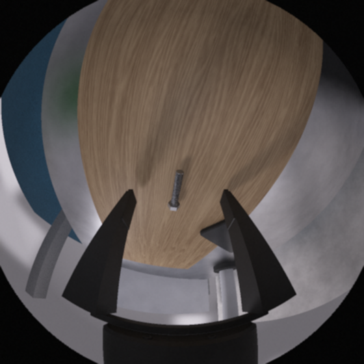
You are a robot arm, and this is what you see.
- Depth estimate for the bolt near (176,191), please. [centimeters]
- It's 12.8 cm away.
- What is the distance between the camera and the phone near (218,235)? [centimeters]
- 18.9 cm from the camera.
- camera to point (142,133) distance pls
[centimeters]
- Somewhere near 10.0 cm.
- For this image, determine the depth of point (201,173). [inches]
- Estimated at 4.9 in.
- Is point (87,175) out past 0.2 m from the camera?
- No.
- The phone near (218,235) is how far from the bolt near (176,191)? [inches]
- My estimate is 4.8 in.
